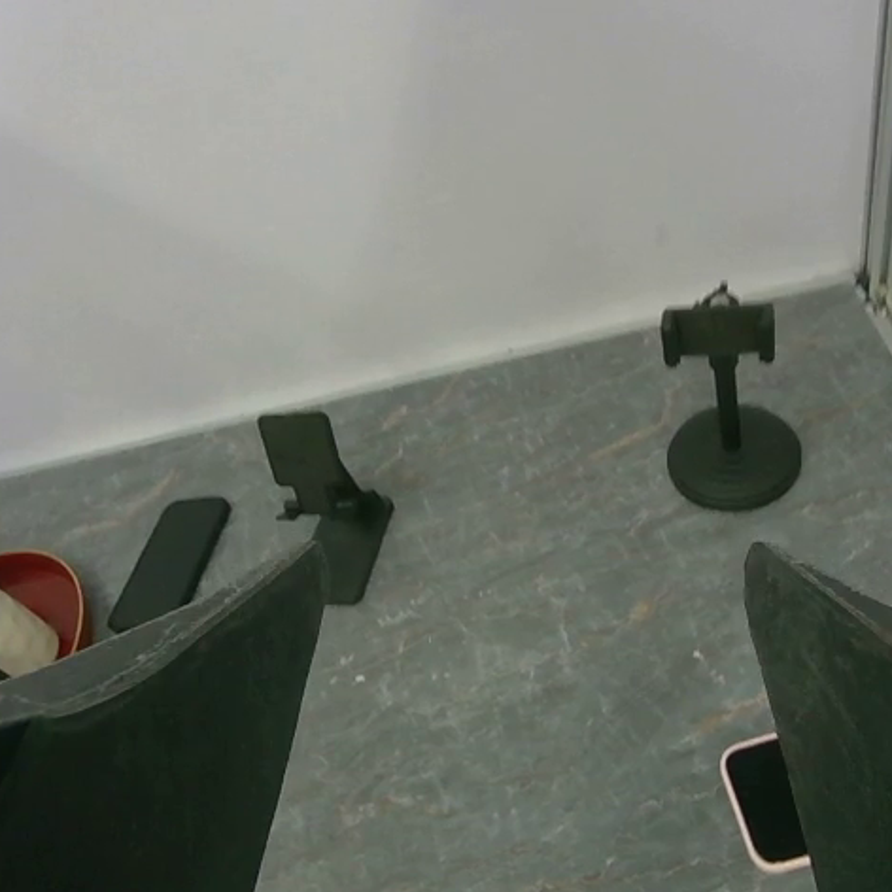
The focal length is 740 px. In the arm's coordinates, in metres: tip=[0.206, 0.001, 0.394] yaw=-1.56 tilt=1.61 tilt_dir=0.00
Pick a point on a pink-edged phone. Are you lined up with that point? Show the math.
Pink-edged phone: pixel (754, 773)
Going straight down, the gripper lands: below the picture
Error right in the picture ≈ 0.042 m
Error up in the picture ≈ 0.080 m
Picture right, in the arm's axes = (cos(yaw), sin(yaw)) = (cos(-1.56), sin(-1.56)) = (0.011, -1.000)
Picture up, in the arm's axes = (-sin(yaw), cos(yaw)) = (1.000, 0.011)
Move = error right × picture right + error up × picture up = 0.042 × (0.011, -1.000) + 0.080 × (1.000, 0.011) = (0.080, -0.041) m
Goal = tip + move = (0.206, 0.001) + (0.080, -0.041) = (0.286, -0.040) m
Length of the move = √(0.080² + (-0.041)²) = 0.090 m
Lined up (within 0.02 m)? 0.090 ≥ 0.02, so no
